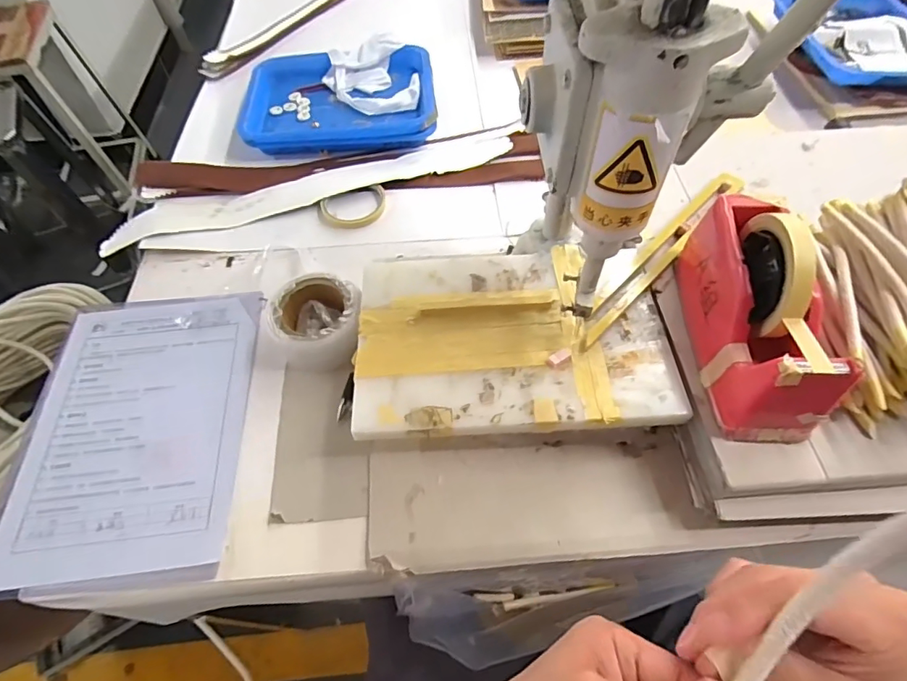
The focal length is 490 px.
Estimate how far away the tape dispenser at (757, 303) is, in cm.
41.8
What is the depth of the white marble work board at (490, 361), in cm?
48.4
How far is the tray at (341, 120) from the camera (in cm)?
76.4
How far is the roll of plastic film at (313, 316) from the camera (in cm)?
53.8
